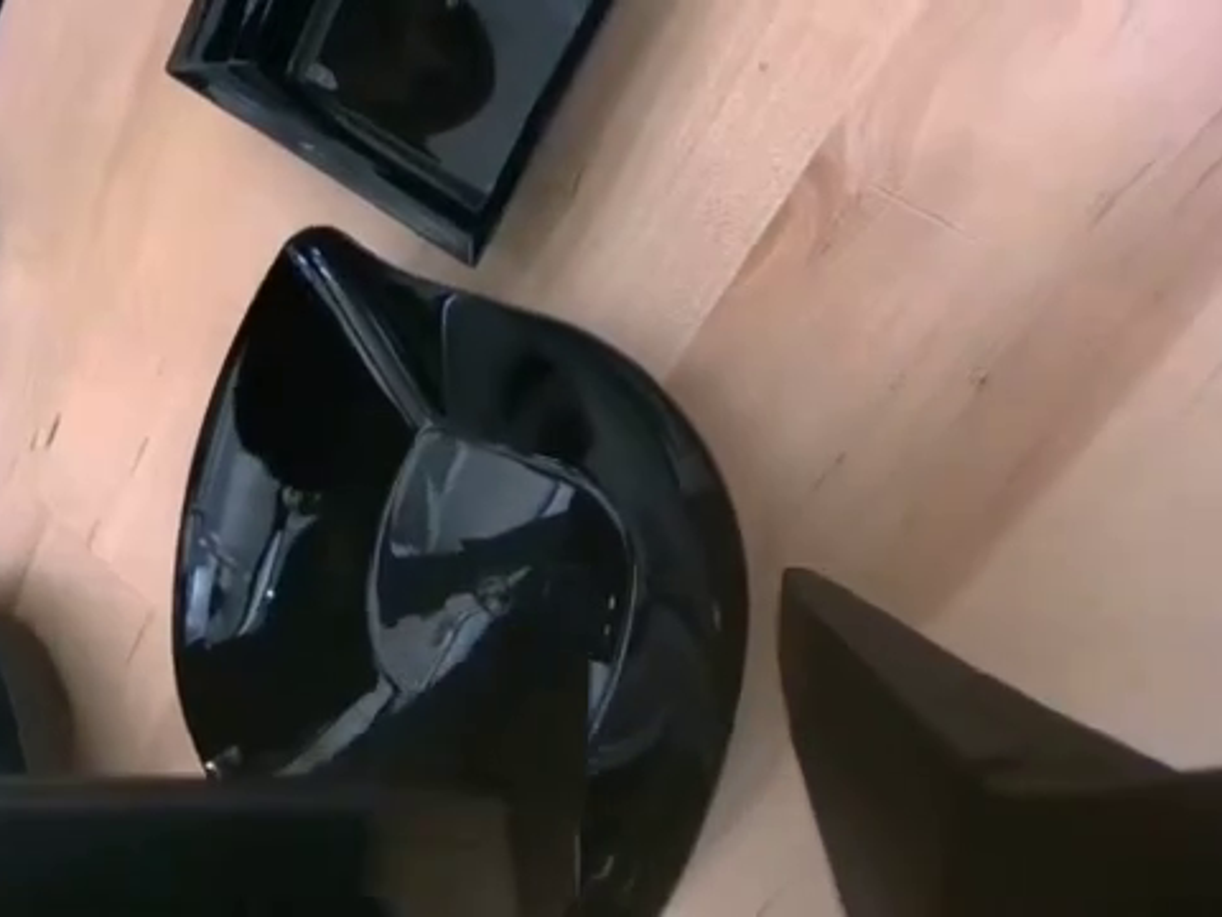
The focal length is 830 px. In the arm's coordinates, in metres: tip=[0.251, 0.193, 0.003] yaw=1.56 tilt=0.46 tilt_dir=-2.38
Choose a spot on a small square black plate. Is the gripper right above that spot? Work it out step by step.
Small square black plate: pixel (400, 87)
Where the gripper would land: (690, 604)
Gap right in the picture ≈ -0.044 m
Gap up in the picture ≈ 0.073 m
Picture right, in the arm's axes = (cos(yaw), sin(yaw)) = (cos(1.56), sin(1.56)) = (0.011, 1.000)
Picture up, in the arm's axes = (-sin(yaw), cos(yaw)) = (-1.000, 0.011)
Move = gap right × picture right + gap up × picture up = -0.044 × (0.011, 1.000) + 0.073 × (-1.000, 0.011) = (-0.073, -0.043) m
Target = tip + move = (0.251, 0.193) + (-0.073, -0.043) = (0.178, 0.150) m
Distance to move = √((-0.073)² + (-0.043)²) = 0.085 m
Lined up (within 0.02 m)? 0.085 ≥ 0.02, so no
